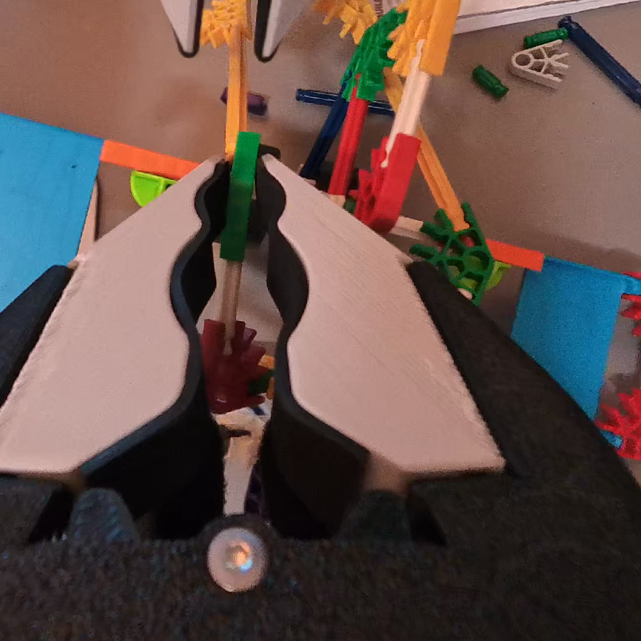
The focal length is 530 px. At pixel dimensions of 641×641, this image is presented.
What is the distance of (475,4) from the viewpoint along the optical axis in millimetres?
237

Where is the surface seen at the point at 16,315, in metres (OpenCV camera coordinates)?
(-0.048, -0.002, 0.079)

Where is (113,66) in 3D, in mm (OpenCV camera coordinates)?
(-118, -145, 265)

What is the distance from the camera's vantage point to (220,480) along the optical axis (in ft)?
0.75

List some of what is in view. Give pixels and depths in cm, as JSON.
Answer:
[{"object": "yellow rod", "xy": [236, 102], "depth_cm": 14.4}, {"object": "yellow snowflake connector", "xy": [224, 19], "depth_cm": 15.4}]

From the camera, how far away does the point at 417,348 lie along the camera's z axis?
0.273 feet

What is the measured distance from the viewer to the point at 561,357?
0.640ft

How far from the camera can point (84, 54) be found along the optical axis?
0.27 meters

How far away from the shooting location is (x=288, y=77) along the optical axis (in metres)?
0.25

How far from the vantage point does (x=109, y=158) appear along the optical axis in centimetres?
13.9

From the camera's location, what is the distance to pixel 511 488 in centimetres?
6.9
